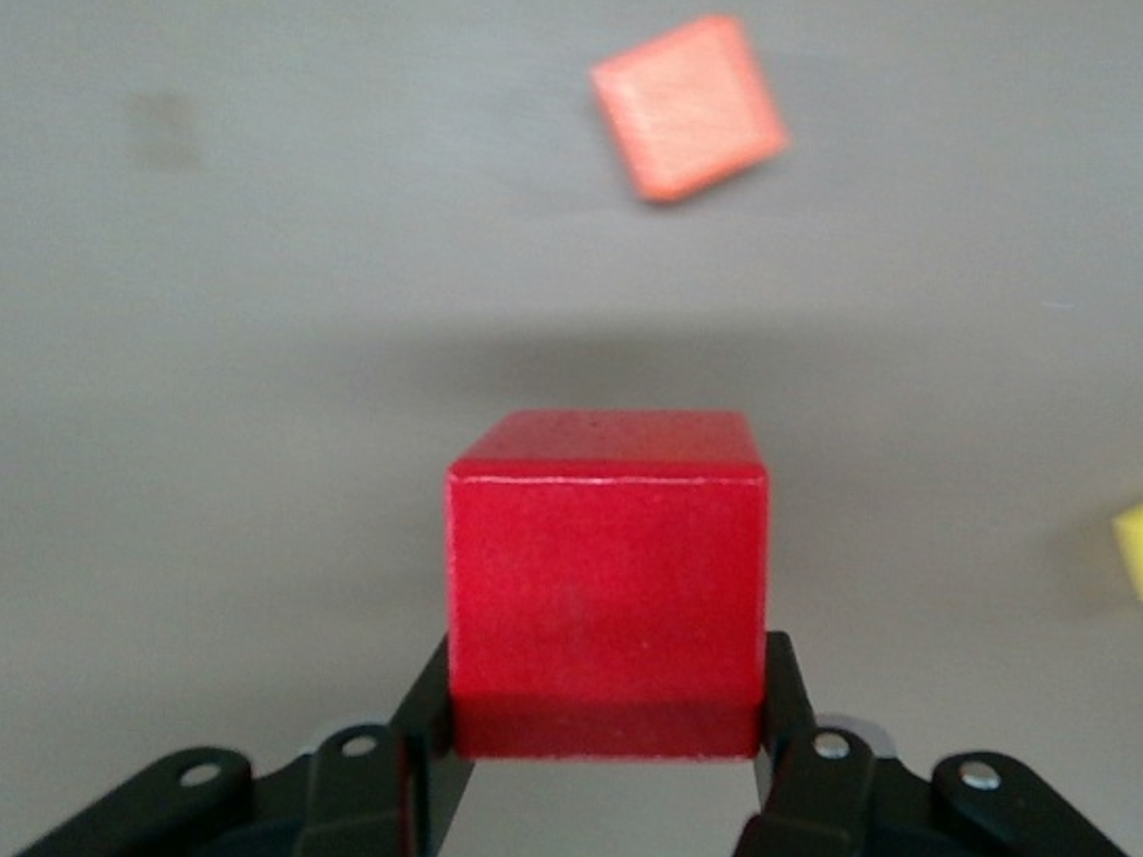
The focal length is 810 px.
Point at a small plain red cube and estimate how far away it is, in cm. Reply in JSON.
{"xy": [686, 97], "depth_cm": 27.8}
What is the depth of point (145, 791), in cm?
10.4
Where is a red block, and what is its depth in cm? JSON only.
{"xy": [607, 529], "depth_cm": 12.6}
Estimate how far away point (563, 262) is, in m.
0.34
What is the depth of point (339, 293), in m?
0.33
